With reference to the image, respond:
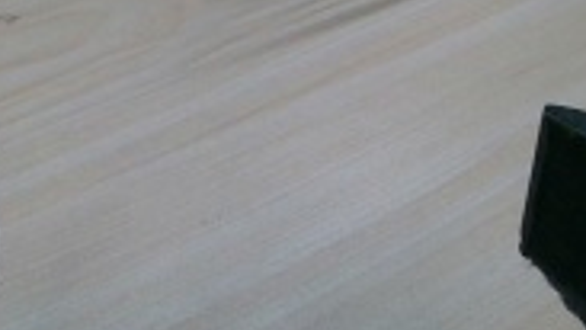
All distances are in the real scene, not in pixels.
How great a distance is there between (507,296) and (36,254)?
0.116 m

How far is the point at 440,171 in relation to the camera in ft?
0.664

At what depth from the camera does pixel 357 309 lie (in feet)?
0.568

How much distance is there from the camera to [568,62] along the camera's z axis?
0.780ft

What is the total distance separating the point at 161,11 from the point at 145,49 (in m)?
0.020

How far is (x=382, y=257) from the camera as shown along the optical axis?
0.183 m

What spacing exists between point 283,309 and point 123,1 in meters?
0.121

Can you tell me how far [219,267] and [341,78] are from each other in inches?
3.03

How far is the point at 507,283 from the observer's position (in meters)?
0.183

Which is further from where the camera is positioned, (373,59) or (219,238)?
(373,59)

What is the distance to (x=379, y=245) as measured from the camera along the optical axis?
0.185 meters

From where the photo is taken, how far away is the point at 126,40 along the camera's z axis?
0.716 feet

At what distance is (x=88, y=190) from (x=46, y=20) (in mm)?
71

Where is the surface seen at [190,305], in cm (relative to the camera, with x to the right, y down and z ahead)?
(-2.5, 3.3, 16.7)

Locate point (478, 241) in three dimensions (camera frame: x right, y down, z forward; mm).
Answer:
(47, 19, 190)

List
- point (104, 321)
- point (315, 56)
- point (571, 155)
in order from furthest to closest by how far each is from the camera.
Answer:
1. point (315, 56)
2. point (104, 321)
3. point (571, 155)

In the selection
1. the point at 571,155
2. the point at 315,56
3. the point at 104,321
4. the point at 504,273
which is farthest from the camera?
the point at 315,56

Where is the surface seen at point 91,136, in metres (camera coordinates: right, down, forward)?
(-0.058, -0.008, 0.193)

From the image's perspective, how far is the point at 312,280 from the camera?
0.578ft

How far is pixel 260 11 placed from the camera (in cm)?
23.5

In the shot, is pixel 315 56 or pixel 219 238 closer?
pixel 219 238

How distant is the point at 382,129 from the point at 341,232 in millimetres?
39

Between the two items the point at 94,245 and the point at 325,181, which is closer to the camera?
the point at 94,245
